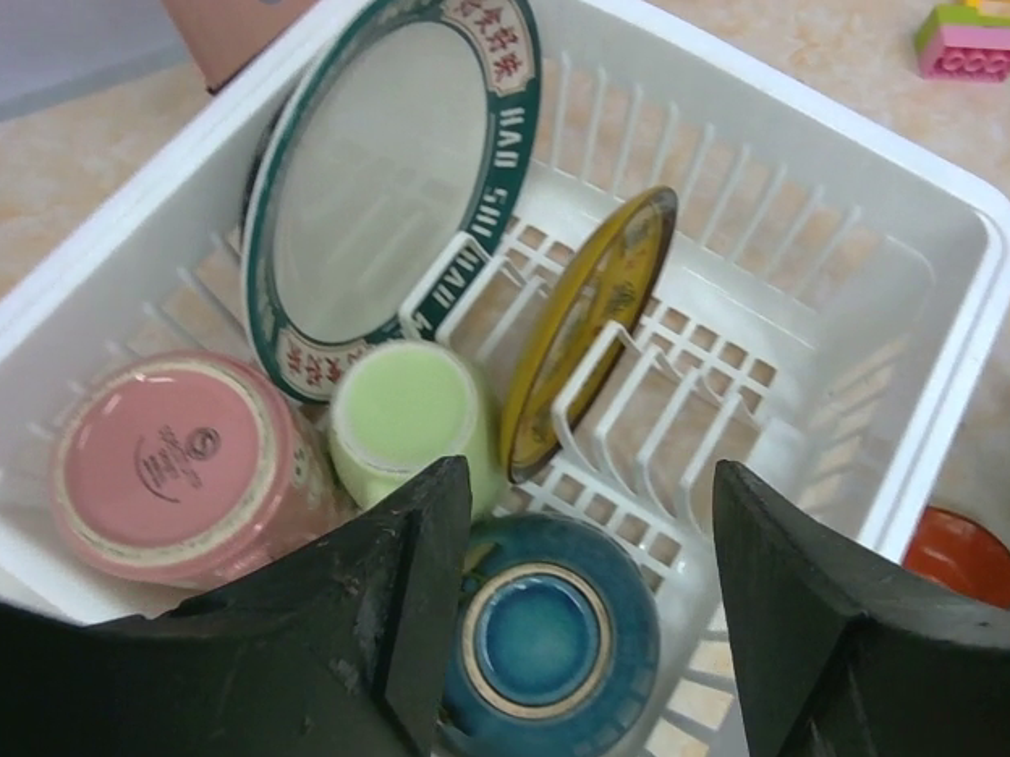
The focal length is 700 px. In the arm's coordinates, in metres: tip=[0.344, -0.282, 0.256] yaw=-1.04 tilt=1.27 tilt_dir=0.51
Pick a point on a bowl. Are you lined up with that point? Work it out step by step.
Bowl: at (557, 626)
Spot straight below the gripper: (557, 578)
Gap right in the picture: about 0.001 m
Gap up in the picture: about -0.019 m
Picture right, in the arm's axes = (cos(yaw), sin(yaw)) = (cos(-1.04), sin(-1.04)) = (0.506, -0.862)
Picture up, in the arm's axes = (-sin(yaw), cos(yaw)) = (0.862, 0.506)
Move = gap right * picture right + gap up * picture up = 0.001 * (0.506, -0.862) + (-0.019) * (0.862, 0.506) = (-0.016, -0.010) m
New position = tip + move = (0.344, -0.282) + (-0.016, -0.010) = (0.328, -0.292) m
Length of the move = sqrt((-0.016)^2 + (-0.010)^2) = 0.019 m
Lined up (within 0.02 m)? 0.019 < 0.02, so yes
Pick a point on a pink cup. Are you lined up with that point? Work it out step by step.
Pink cup: at (190, 486)
Spot straight below the gripper: (557, 578)
Gap right in the picture: about -0.132 m
Gap up in the picture: about 0.023 m
Picture right, in the arm's axes = (cos(yaw), sin(yaw)) = (cos(-1.04), sin(-1.04)) = (0.506, -0.862)
Picture up, in the arm's axes = (-sin(yaw), cos(yaw)) = (0.862, 0.506)
Move = gap right * picture right + gap up * picture up = -0.132 * (0.506, -0.862) + 0.023 * (0.862, 0.506) = (-0.047, 0.125) m
New position = tip + move = (0.344, -0.282) + (-0.047, 0.125) = (0.297, -0.157) m
Length of the move = sqrt((-0.047)^2 + 0.125^2) = 0.134 m
Lined up (within 0.02 m)? 0.134 >= 0.02, so no
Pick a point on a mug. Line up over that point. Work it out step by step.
Mug: at (415, 413)
Spot straight below the gripper: (557, 578)
Gap right in the picture: about -0.058 m
Gap up in the picture: about 0.057 m
Picture right, in the arm's axes = (cos(yaw), sin(yaw)) = (cos(-1.04), sin(-1.04)) = (0.506, -0.862)
Picture up, in the arm's axes = (-sin(yaw), cos(yaw)) = (0.862, 0.506)
Move = gap right * picture right + gap up * picture up = -0.058 * (0.506, -0.862) + 0.057 * (0.862, 0.506) = (0.020, 0.079) m
New position = tip + move = (0.344, -0.282) + (0.020, 0.079) = (0.364, -0.203) m
Length of the move = sqrt(0.020^2 + 0.079^2) = 0.081 m
Lined up already (within 0.02 m)? 0.081 >= 0.02, so no
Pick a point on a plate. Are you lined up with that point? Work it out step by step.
Plate: at (390, 170)
Spot straight below the gripper: (557, 578)
Gap right in the picture: about -0.080 m
Gap up in the picture: about 0.171 m
Picture right, in the arm's axes = (cos(yaw), sin(yaw)) = (cos(-1.04), sin(-1.04)) = (0.506, -0.862)
Picture up, in the arm's axes = (-sin(yaw), cos(yaw)) = (0.862, 0.506)
Move = gap right * picture right + gap up * picture up = -0.080 * (0.506, -0.862) + 0.171 * (0.862, 0.506) = (0.107, 0.155) m
New position = tip + move = (0.344, -0.282) + (0.107, 0.155) = (0.451, -0.127) m
Length of the move = sqrt(0.107^2 + 0.155^2) = 0.188 m
Lined up (within 0.02 m)? 0.188 >= 0.02, so no
